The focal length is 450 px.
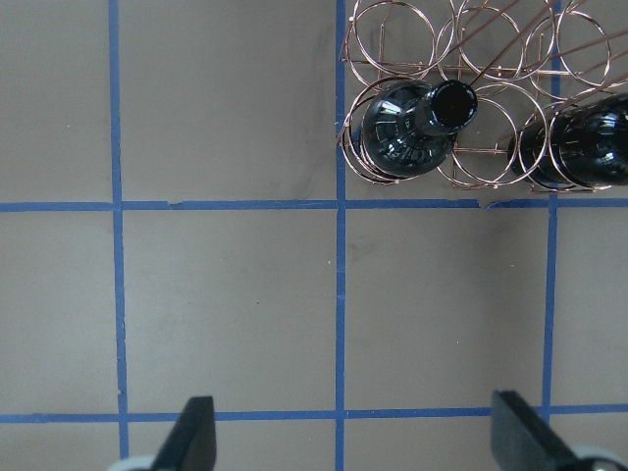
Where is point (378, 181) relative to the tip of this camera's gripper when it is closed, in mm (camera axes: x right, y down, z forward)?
(49, -113, 306)

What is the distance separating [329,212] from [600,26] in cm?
35.9

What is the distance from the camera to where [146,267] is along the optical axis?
1.645 ft

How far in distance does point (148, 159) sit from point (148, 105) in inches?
2.28

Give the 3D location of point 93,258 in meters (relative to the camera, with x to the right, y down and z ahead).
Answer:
(-0.249, 0.029, 0.499)

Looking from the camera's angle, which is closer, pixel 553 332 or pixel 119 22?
pixel 119 22

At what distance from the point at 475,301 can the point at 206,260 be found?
30.6 centimetres

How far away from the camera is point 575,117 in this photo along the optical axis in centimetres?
37.4

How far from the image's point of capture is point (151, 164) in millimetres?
493

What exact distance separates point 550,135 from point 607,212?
17.7 cm

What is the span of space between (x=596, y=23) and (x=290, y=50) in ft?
1.08

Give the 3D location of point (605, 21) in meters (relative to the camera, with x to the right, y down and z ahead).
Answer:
(0.316, -0.234, 0.497)

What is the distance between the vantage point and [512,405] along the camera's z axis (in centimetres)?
13.2

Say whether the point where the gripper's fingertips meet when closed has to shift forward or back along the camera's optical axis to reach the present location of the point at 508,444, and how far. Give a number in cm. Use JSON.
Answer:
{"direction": "back", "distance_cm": 2.8}

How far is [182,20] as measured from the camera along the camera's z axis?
48.3 centimetres

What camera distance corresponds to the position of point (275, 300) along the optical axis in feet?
1.67

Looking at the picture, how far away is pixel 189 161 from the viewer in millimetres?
494

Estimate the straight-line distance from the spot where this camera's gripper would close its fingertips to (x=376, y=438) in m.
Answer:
0.41

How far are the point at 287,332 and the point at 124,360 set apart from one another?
0.612 ft

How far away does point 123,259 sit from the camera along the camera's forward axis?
500 mm

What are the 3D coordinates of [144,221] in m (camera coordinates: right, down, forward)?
(-0.192, -0.012, 0.498)

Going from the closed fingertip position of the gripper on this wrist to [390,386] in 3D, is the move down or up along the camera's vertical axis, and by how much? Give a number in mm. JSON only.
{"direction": "down", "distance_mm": 116}

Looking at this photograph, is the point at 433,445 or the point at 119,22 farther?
the point at 433,445

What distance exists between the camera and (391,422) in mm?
521
